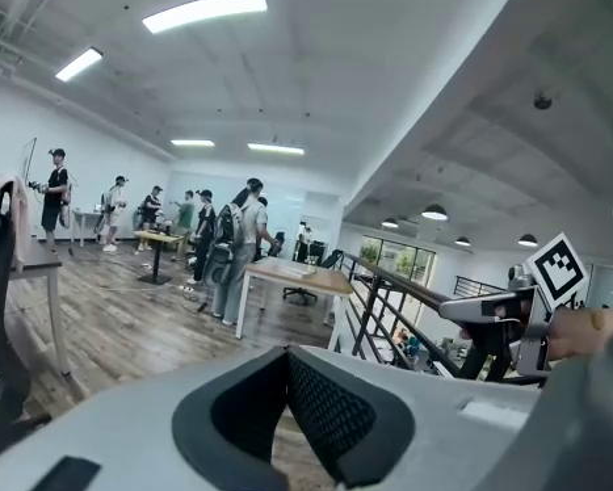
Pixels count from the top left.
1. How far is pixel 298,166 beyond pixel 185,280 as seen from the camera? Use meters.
2.17
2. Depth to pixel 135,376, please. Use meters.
0.91
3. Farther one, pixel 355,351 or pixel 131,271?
pixel 131,271
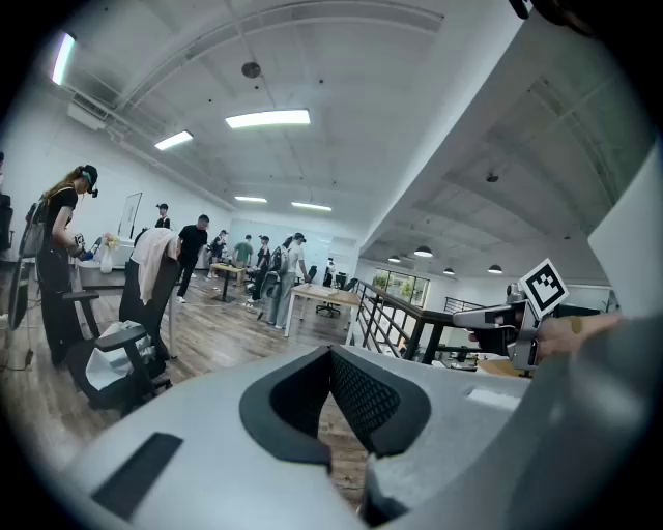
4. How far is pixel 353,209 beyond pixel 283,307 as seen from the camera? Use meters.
3.10
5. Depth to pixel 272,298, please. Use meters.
2.57
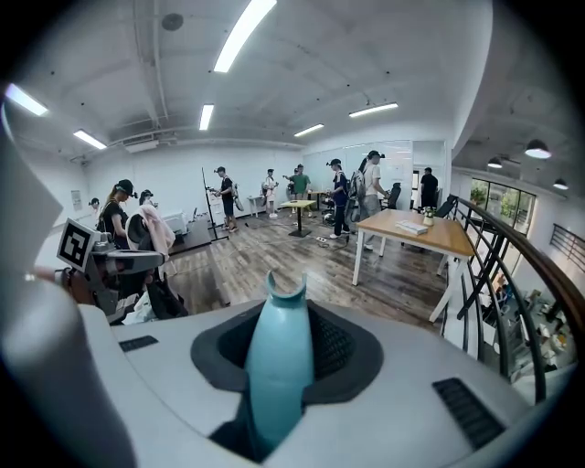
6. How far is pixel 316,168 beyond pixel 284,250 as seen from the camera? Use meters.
3.13
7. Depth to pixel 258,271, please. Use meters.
1.97
